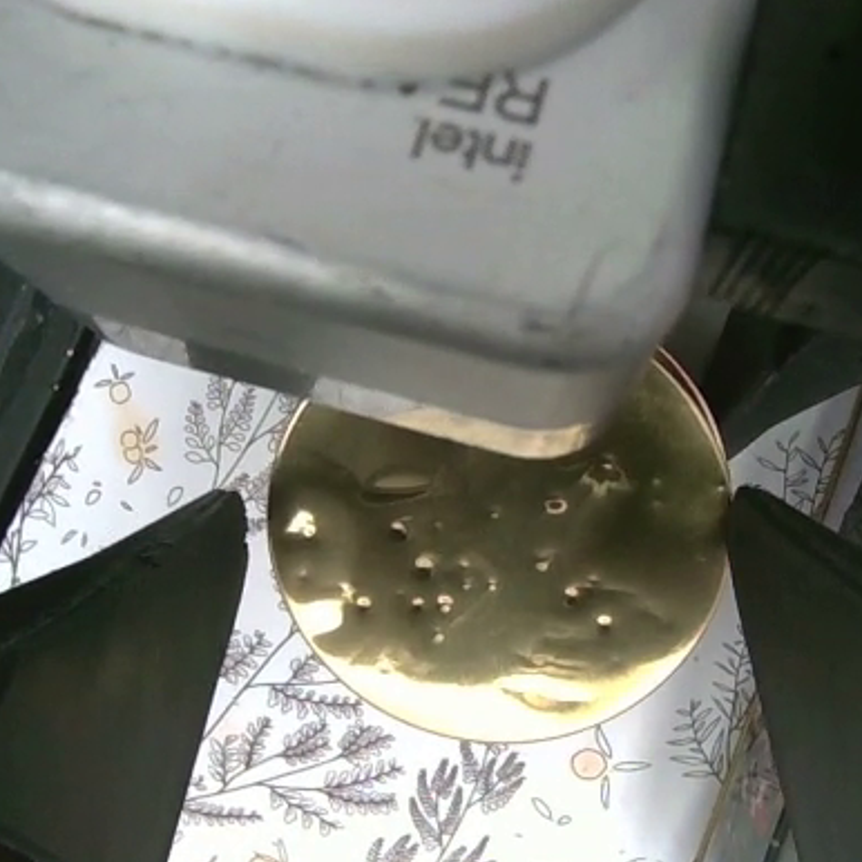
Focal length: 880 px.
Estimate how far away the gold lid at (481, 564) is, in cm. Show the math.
Actual span ~ 7.7 cm
Edge pixels: (285, 590), (719, 533)
Apparent span = sqrt((719 - 285)**2 + (590 - 533)**2) = 438 px
Distance from the camera = focal length * actual span / apparent span = 880 * 7.7 / 438 = 15.5 cm
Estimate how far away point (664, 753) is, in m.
0.230
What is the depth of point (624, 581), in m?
0.154
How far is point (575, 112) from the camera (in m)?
0.041
